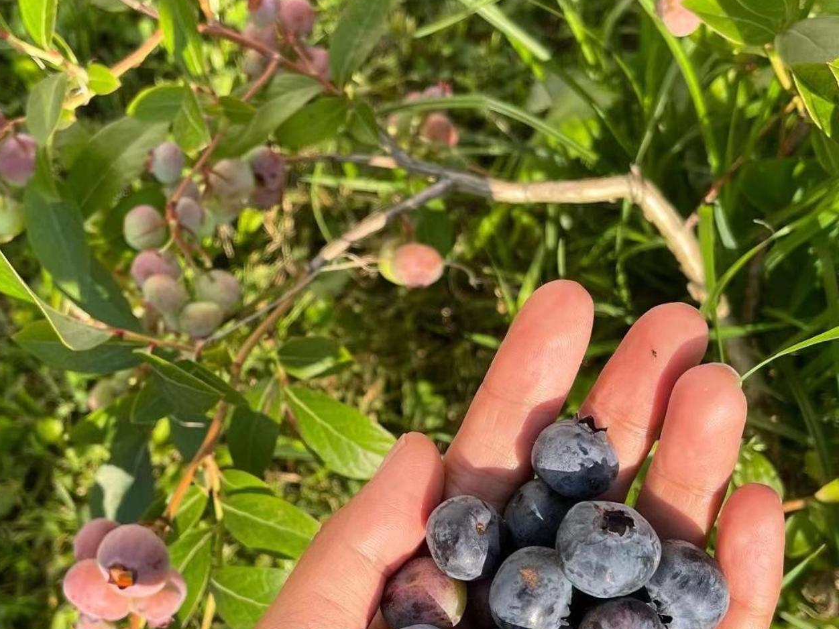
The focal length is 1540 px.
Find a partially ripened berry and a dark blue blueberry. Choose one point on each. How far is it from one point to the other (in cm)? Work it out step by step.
Partially ripened berry: at (422, 597), depth ≈ 27.9 cm
Dark blue blueberry: at (607, 548), depth ≈ 26.5 cm
Difference in the image plane ≈ 3.3 cm
Depth difference = 27.9 - 26.5 = 1.4 cm
Straight-line distance = sqrt(difference in the image plane^2 + depth difference^2) = sqrt(3.3^2 + 1.4^2) = 3.6 cm
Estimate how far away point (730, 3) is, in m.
0.273
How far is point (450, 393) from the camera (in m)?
0.394
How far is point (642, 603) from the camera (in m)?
0.268
